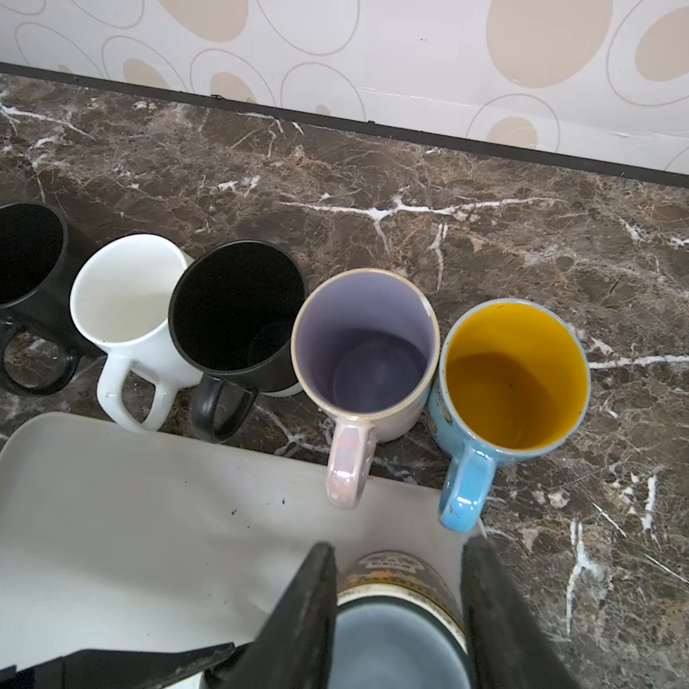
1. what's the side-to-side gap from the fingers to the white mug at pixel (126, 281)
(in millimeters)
It comes to 208 millimeters to the left.
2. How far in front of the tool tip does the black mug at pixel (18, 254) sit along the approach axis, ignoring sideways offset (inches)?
Roughly 9.5 inches.
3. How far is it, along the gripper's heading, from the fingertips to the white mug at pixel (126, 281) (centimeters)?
I'd say 22.6 centimeters.
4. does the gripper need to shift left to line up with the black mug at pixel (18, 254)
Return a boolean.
True
